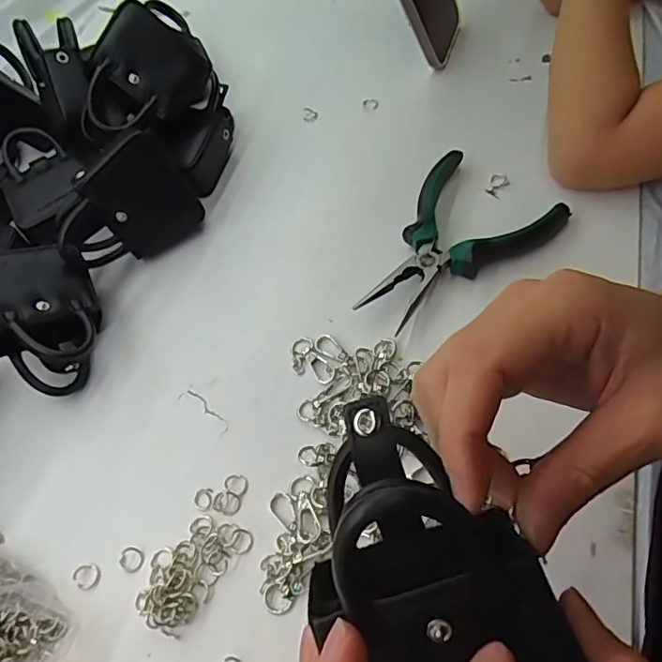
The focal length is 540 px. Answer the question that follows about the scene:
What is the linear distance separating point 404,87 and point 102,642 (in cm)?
46.5

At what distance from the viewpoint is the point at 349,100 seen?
469mm

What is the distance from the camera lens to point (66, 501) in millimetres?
326

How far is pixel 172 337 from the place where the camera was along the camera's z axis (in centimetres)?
38.0

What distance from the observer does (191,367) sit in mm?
362

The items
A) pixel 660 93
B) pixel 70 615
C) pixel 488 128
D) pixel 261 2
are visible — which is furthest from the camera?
pixel 261 2

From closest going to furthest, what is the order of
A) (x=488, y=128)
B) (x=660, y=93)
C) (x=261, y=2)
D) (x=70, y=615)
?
(x=70, y=615) < (x=660, y=93) < (x=488, y=128) < (x=261, y=2)

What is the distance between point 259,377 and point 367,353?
0.235 feet

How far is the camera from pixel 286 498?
0.305 m

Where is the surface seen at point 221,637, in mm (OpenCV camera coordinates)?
(-56, 156, 277)

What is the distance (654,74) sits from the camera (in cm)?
44.5

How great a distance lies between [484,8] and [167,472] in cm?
47.8

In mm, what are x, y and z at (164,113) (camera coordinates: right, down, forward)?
(-123, -160, 400)

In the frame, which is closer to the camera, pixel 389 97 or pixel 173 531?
pixel 173 531

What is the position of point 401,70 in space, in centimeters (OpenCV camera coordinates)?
(6.3, -23.3, 48.6)

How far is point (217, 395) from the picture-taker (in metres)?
0.346

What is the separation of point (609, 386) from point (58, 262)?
1.116ft

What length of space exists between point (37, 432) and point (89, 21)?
48.5 centimetres

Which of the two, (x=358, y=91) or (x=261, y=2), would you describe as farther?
(x=261, y=2)

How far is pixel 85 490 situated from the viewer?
327mm

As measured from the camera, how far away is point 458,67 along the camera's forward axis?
483 mm

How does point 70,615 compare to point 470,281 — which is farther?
point 470,281

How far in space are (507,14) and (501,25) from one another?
0.039ft
